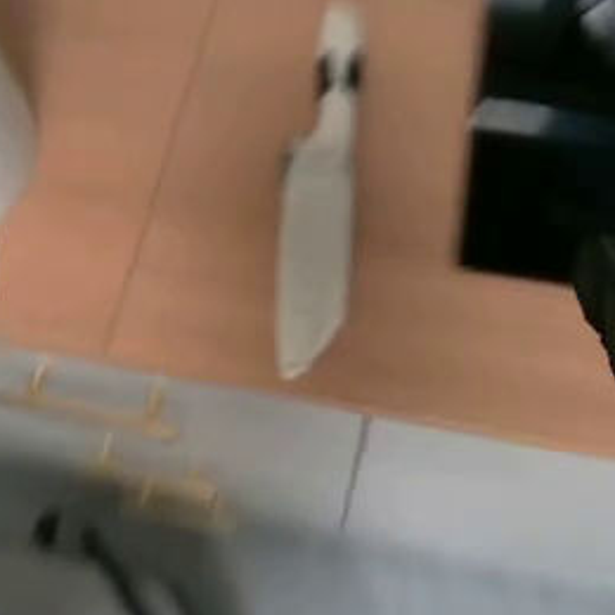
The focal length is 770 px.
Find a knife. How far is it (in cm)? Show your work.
Position in the image: (318, 178)
Opposite edges: (285, 187), (354, 192)
Size in pixels = sqrt((354 - 285)^2 + (192 - 187)^2) = 69 px
Physical size ≈ 4.1 cm
Distance from the camera = focal length * physical size / size in pixels = 770 * 4.1 / 69 = 45.8 cm
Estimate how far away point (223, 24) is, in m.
0.540
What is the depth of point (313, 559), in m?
1.099
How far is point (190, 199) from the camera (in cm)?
48.1
